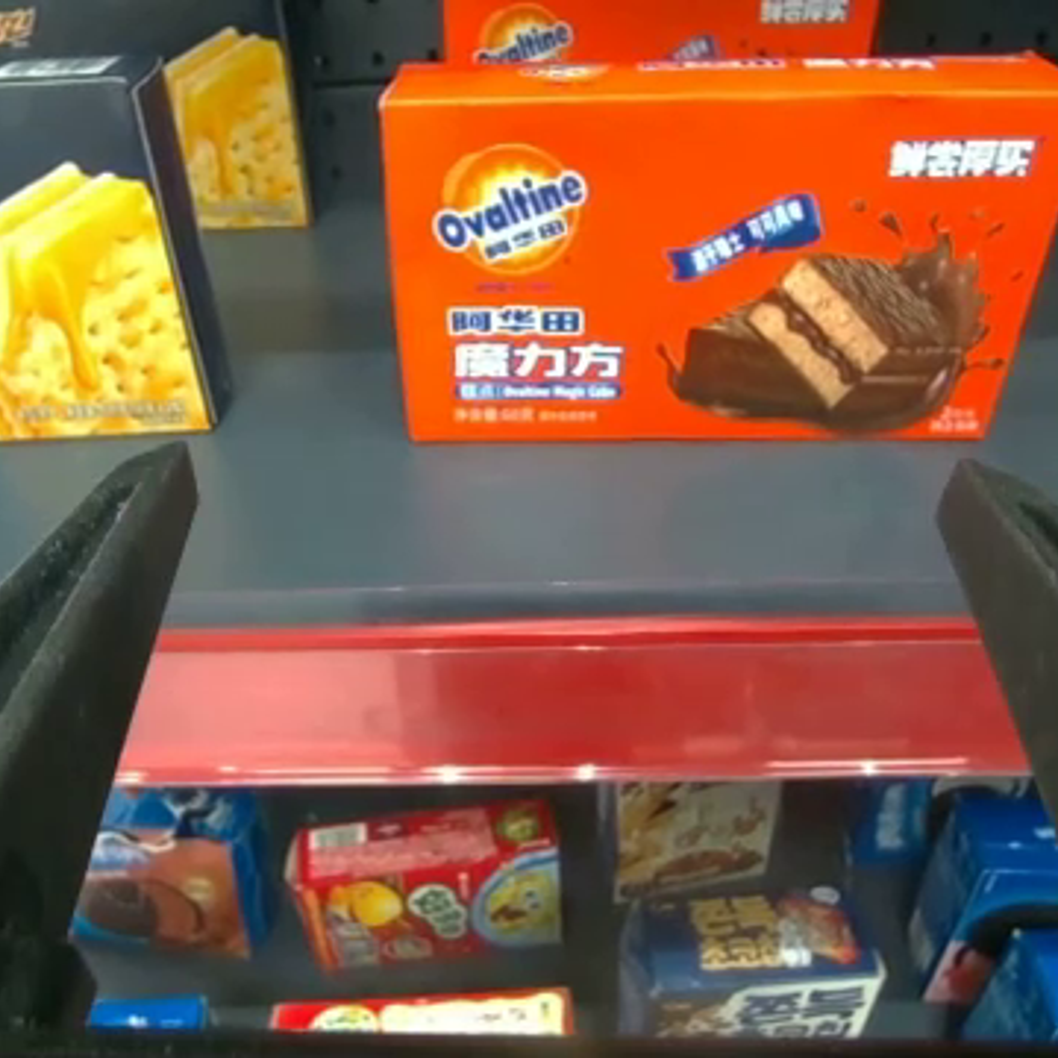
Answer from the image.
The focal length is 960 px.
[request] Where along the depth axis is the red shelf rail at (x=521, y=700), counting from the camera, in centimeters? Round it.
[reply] It's 24 cm away.
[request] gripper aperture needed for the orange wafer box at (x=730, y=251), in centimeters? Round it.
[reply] About 10 cm across.
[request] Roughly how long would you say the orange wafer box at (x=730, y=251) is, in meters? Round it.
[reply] About 0.17 m.
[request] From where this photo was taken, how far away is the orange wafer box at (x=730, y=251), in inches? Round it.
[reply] Depth: 10 in.
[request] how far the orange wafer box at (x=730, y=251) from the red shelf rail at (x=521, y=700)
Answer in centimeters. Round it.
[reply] Close to 13 cm.
